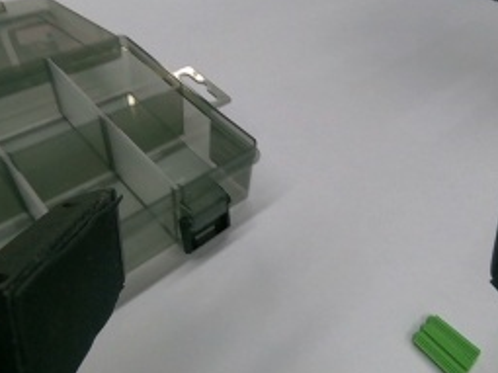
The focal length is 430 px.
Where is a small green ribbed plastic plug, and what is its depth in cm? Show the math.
Location: (452, 352)
Endpoints: (433, 363), (458, 332)
Apparent size = √((458 − 433)² + (363 − 332)²) = 40 px
Real size ≈ 1.9 cm
Depth = focal length × real size / apparent size = 430 × 1.9 / 40 = 20.4 cm
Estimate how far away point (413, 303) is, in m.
0.206
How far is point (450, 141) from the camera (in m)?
0.295
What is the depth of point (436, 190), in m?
0.261
